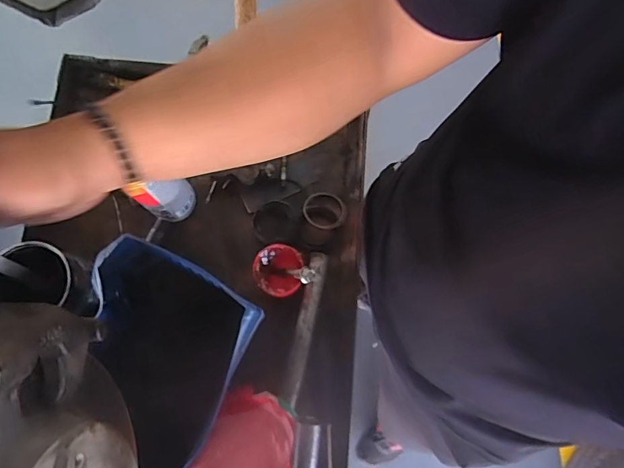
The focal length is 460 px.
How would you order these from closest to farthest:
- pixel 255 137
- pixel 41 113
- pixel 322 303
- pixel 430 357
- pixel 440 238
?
pixel 255 137 < pixel 440 238 < pixel 430 357 < pixel 322 303 < pixel 41 113

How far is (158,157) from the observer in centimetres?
28.8

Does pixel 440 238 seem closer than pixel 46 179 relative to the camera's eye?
No

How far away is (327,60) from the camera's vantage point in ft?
1.07

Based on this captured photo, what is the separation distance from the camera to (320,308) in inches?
23.29

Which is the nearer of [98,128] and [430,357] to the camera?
[98,128]

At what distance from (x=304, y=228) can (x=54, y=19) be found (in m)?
0.39

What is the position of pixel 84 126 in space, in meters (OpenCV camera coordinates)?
(-0.132, -0.062, 0.264)

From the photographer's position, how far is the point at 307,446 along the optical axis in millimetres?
505

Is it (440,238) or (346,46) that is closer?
(346,46)

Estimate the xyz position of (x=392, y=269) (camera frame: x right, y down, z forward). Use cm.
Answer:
(8.2, 3.6, 46.6)

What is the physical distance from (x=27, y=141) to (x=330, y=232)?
433 mm

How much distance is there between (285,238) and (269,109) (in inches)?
12.65

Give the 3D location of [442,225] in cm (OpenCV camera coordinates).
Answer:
(11.3, -0.7, 39.7)

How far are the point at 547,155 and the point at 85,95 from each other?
65.3 cm

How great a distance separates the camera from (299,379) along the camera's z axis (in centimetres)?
58.2

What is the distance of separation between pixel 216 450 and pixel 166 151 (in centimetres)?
41.0

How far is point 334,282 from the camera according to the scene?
60.4 cm

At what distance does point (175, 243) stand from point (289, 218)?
0.17m

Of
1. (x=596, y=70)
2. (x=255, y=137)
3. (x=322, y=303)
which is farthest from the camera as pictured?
(x=322, y=303)

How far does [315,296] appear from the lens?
0.60 meters

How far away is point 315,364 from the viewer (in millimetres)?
582

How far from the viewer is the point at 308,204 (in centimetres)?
64.8
